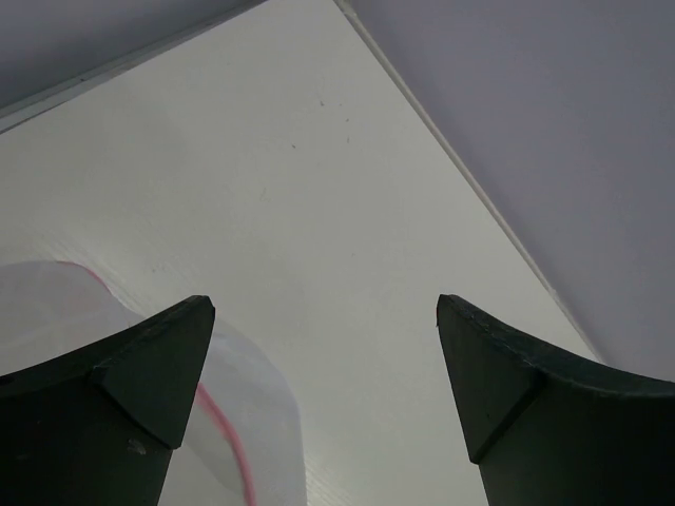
The camera is separated from the point at (618, 193) by 52.1cm.
The camera is separated from the point at (307, 288) by 42.3cm.
The camera is separated from the point at (609, 354) by 70.4cm.
The camera is separated from the point at (484, 83) by 53.0cm.
